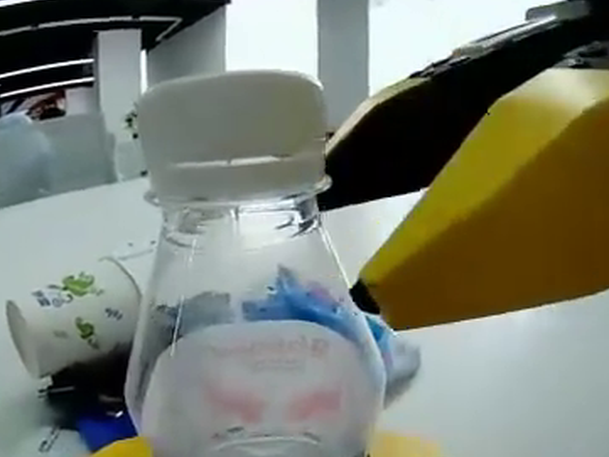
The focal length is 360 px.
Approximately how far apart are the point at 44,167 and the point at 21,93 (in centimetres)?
528.1

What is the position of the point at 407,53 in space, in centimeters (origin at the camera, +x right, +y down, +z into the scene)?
(84.7, -140.7, 252.8)

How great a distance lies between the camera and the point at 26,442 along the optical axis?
137mm

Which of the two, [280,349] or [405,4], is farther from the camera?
[405,4]

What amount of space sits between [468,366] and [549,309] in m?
0.19

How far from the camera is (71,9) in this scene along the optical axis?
10.983 ft

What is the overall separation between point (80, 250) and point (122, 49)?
5.68 m

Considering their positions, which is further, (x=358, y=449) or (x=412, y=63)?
(x=412, y=63)

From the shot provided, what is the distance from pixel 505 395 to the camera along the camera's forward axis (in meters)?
0.22

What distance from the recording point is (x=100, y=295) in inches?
7.49

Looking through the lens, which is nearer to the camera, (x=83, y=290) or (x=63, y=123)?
(x=83, y=290)

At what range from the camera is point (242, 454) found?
55 millimetres

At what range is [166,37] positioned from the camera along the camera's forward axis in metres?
5.33

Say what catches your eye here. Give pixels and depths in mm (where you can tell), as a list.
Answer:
- upright water bottle (255, 376)
- tipped paper cup (76, 312): 173 mm

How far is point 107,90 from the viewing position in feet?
15.26

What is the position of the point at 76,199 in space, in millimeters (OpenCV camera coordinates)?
(-536, -88, 730)

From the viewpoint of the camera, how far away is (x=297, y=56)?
340.8 centimetres

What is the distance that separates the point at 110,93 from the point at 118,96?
15.2 cm
